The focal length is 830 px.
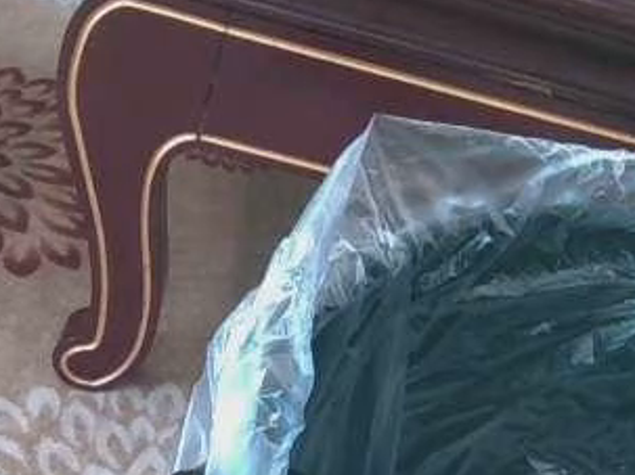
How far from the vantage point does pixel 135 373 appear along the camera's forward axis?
85.8 centimetres

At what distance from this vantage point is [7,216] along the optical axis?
1010mm

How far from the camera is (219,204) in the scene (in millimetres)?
1183

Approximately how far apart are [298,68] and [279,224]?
564mm

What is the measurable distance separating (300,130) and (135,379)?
35.2 cm

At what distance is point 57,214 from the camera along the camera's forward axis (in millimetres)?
1046

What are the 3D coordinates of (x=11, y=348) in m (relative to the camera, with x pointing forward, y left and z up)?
(0.832, 0.322, -0.117)

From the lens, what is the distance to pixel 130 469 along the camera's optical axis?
2.482ft

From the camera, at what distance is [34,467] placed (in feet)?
2.36

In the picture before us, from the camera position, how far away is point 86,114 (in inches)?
25.78

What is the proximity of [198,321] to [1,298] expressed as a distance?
22.8 cm

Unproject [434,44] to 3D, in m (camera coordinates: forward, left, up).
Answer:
(0.620, -0.081, 0.137)

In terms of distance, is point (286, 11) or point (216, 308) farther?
point (216, 308)

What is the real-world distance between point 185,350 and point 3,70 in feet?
2.23

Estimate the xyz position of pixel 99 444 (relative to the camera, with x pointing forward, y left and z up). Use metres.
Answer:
(0.767, 0.210, -0.201)

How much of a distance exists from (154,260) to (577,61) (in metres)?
0.38

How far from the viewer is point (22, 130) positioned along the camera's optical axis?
1182 millimetres

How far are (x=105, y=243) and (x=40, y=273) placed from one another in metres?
0.26

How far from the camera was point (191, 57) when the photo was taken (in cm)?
62.5
